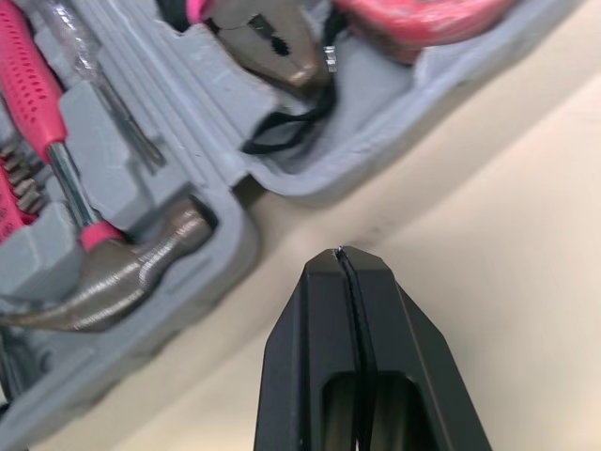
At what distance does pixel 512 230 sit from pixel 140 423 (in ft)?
0.449

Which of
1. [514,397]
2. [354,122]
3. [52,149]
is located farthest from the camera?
[52,149]

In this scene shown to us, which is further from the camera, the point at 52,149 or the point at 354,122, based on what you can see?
the point at 52,149

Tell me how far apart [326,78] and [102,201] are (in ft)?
0.278

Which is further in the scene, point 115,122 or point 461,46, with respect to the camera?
point 115,122

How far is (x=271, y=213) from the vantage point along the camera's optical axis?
12.2 centimetres

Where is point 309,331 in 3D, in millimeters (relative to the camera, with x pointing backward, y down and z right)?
(-61, 17, 2)

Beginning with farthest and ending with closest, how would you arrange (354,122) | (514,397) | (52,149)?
(52,149) → (354,122) → (514,397)

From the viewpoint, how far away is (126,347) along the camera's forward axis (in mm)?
108

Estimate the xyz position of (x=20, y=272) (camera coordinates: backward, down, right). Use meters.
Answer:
(-0.126, 0.015, -0.097)

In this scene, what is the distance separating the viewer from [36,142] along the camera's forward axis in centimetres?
14.0

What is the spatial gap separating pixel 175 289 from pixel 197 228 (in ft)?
0.063

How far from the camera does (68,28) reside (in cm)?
15.4

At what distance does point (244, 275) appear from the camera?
0.122m

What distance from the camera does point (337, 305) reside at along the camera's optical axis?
0.218 ft

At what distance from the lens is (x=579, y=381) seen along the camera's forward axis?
90 millimetres

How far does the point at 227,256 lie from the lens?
0.342 ft

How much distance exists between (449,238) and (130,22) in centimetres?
13.9

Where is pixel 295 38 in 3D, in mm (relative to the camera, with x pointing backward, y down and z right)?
(-112, -59, -1)

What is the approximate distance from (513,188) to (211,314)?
10.3 cm

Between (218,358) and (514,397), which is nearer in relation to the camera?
(514,397)

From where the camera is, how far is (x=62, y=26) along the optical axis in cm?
15.6
